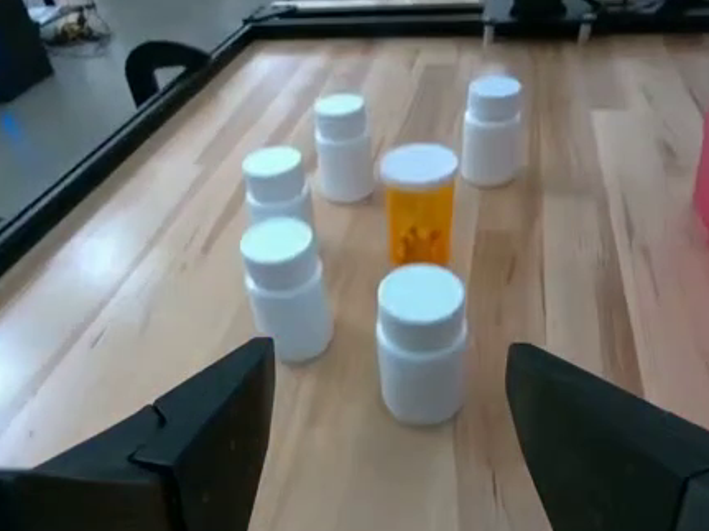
I want to know how far point (620,428) is from the camera.
1: 19.8 cm 2: 4.2 cm 3: 11.8 cm 4: 7.0 cm
4
How far off is point (260,229) from whoever took this picture?
1: 26.2 cm 2: 13.5 cm
1
Estimate the real-world distance between point (191,10) and point (620,428).
1: 217.8 cm 2: 430.0 cm
2
I want to know how far point (548,183) is from the camera.
1: 39.8 cm 2: 97.6 cm 3: 152.9 cm 4: 62.3 cm
1
Which is nearer in depth, point (602,434) or point (267,526)?
1: point (602,434) 2: point (267,526)
1
please estimate depth for point (191,10)
1: 223.8 cm 2: 378.0 cm
2
Please compute the straight-line distance between point (267,526) and point (548,183).
1: 30.6 cm 2: 18.2 cm 3: 10.8 cm 4: 51.4 cm
1
I'd like the distance from the camera to point (227,171).
1: 119.8 cm 2: 74.0 cm 3: 45.7 cm
3
